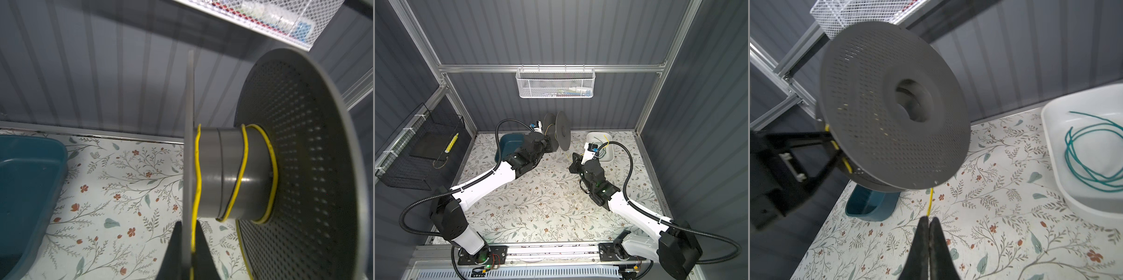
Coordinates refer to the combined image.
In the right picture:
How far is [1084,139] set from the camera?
337 mm

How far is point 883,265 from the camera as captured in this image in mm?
371

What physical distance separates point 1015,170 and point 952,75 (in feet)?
0.848

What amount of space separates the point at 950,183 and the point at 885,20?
38.2 cm

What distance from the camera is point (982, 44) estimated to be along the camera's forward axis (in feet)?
1.345

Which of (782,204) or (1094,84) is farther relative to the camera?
(1094,84)

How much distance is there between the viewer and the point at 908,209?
442 mm

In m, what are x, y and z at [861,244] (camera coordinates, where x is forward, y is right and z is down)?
(0.440, -0.211, 0.276)

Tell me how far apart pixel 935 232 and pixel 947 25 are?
448 millimetres

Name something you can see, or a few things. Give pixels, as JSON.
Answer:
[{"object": "green cable", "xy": [1106, 155]}, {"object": "white tray", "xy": [1111, 210]}]

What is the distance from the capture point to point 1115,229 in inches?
9.39

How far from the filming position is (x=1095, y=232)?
24.7 centimetres

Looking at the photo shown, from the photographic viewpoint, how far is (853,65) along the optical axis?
141 mm

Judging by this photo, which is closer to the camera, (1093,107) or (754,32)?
(1093,107)

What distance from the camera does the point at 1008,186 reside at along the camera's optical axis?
13.87 inches

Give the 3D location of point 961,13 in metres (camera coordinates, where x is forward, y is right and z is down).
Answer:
(0.374, 0.058, -0.285)

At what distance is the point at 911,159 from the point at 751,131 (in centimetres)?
12.3

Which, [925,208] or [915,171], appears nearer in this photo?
[915,171]
